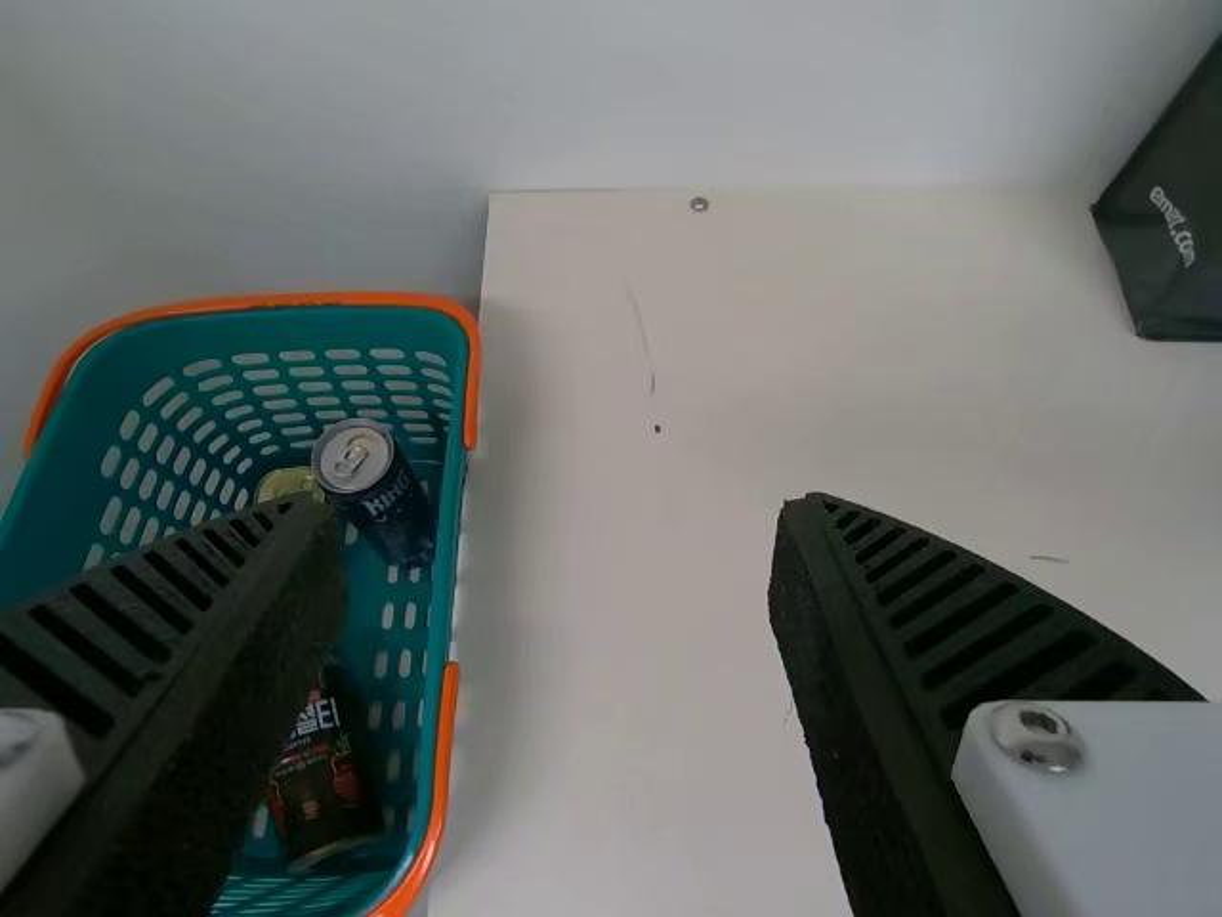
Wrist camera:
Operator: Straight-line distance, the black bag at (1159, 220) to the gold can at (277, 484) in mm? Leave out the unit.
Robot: 679
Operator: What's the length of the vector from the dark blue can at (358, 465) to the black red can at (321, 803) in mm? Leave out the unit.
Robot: 214
